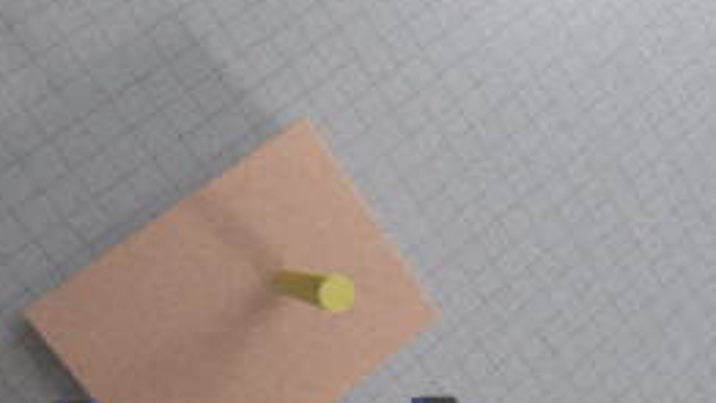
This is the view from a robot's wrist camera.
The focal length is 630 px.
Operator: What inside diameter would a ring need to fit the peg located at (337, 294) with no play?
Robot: 0.9 centimetres
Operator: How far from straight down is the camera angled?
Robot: 19 deg
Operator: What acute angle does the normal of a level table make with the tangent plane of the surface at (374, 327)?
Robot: 90 deg
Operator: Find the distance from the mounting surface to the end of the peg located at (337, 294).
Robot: 5.7 centimetres
